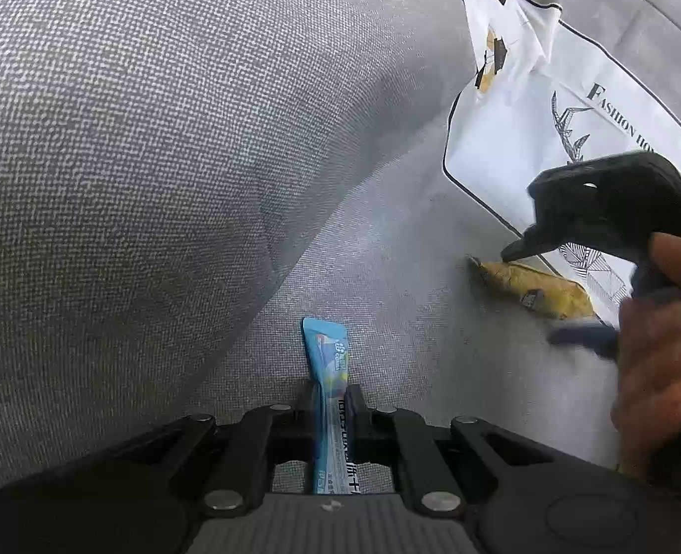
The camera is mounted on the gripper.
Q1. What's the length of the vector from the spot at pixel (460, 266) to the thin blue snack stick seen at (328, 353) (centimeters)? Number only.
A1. 13.1

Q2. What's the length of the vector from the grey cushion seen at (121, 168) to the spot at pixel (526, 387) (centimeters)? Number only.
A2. 24.5

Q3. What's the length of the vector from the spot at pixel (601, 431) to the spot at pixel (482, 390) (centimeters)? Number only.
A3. 13.2

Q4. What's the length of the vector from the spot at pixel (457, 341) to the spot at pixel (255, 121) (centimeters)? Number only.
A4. 17.4

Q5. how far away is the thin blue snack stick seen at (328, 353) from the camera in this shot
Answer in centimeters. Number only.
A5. 17.1

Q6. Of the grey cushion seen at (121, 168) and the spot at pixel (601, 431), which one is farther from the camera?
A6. spot at pixel (601, 431)

